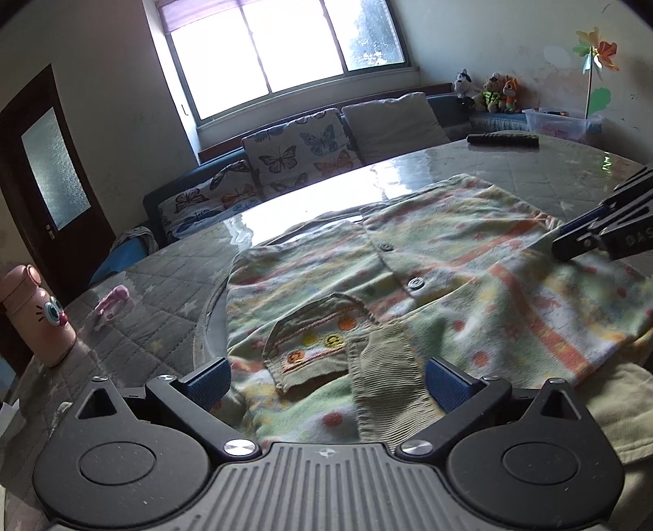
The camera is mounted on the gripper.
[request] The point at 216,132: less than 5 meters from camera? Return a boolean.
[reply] True
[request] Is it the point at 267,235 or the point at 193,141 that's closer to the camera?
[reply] The point at 267,235 is nearer.
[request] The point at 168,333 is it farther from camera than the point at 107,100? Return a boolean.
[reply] False
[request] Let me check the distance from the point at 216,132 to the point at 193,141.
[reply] Somewhere around 0.44 meters.
